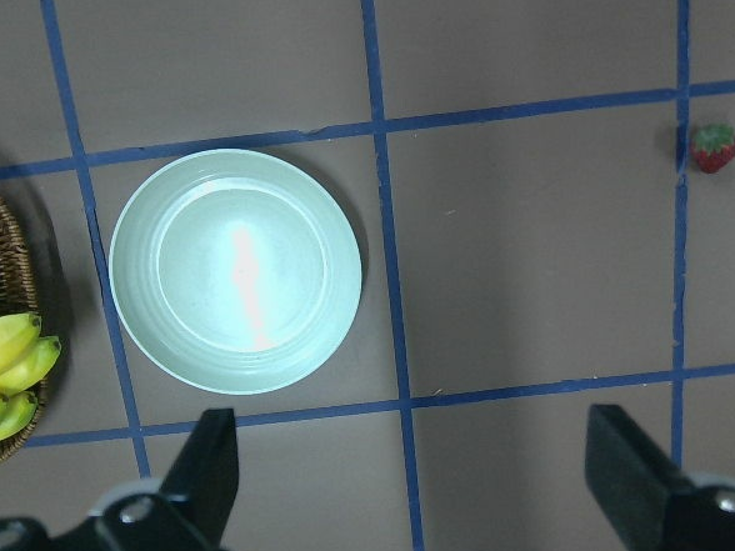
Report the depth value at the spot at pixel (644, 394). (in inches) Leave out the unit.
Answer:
20.1
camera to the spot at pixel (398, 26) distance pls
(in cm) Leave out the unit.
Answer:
44.2
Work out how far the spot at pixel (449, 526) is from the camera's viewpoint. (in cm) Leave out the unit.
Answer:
54.0
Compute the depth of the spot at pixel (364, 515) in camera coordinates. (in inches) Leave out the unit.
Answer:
21.1
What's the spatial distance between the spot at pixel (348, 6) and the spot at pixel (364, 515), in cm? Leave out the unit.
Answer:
43.4
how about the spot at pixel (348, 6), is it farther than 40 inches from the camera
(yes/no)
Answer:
no
